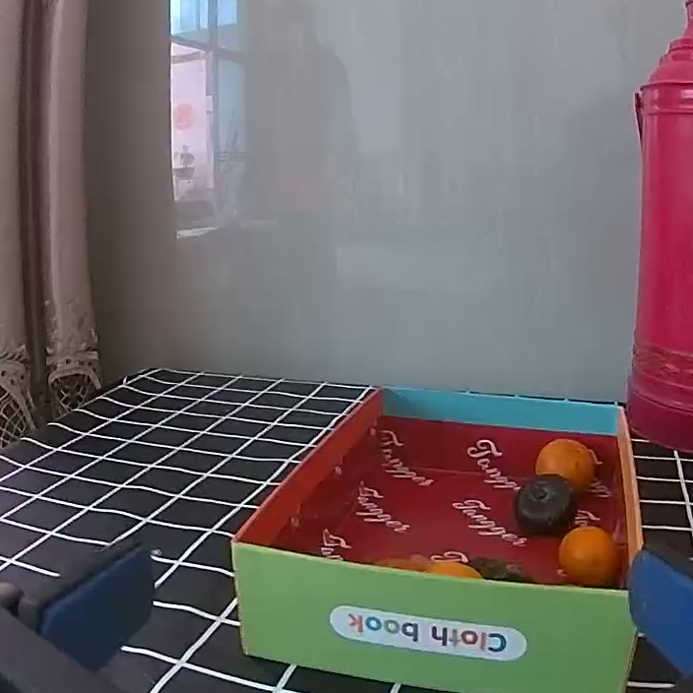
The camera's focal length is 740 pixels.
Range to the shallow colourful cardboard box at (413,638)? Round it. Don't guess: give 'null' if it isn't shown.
Maybe 28 centimeters.
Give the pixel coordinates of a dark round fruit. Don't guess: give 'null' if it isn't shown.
(546,505)
